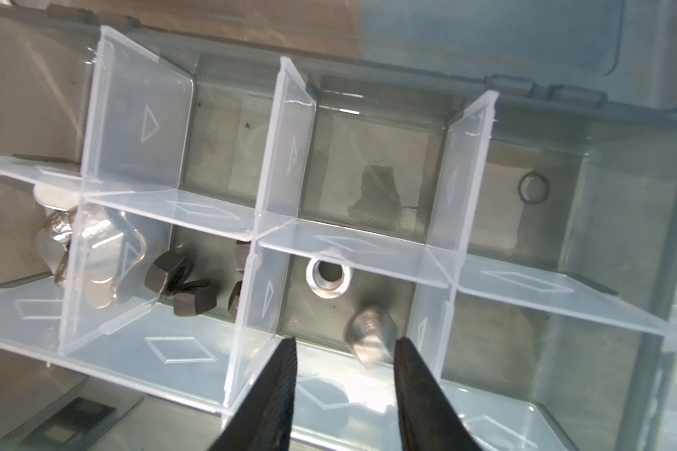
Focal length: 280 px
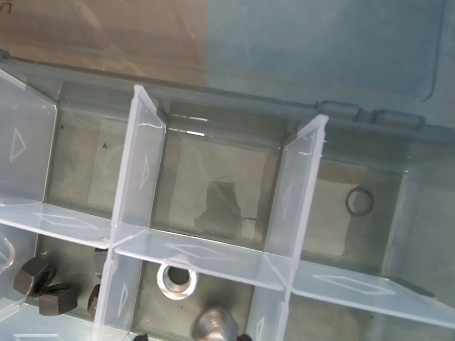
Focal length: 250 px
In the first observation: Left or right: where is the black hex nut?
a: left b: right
a
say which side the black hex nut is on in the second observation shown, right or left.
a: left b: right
a
